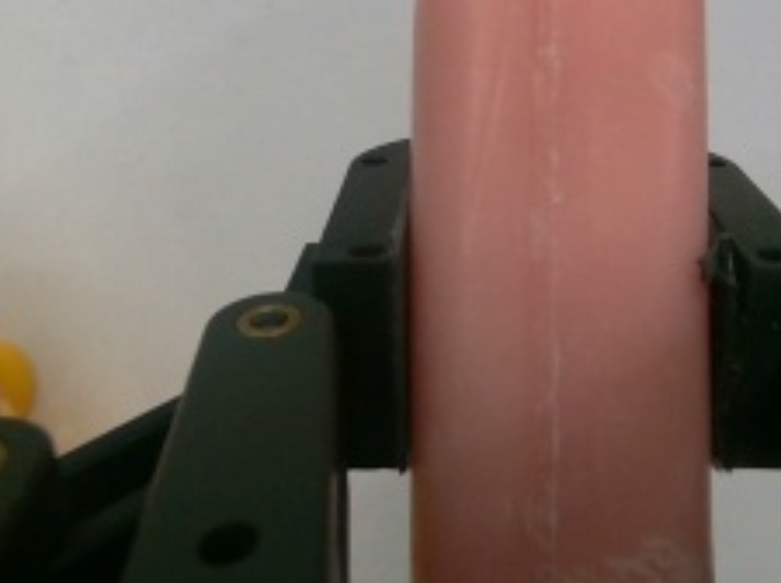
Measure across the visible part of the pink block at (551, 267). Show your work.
Physical span: about 3.1 cm
Edges: (410, 269), (695, 266)
Apparent span = sqrt((695 - 410)^2 + (269 - 266)^2) = 285 px
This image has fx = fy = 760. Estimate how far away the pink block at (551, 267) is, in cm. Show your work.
Distance = focal length * physical span / apparent span = 760 * 3.1 / 285 = 8.3 cm
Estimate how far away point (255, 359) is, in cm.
7.1
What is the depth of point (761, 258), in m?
0.08
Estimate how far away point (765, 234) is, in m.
0.08
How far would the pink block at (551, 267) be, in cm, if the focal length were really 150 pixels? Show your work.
Distance = focal length * physical span / apparent span = 150 * 3.1 / 285 = 1.6 cm
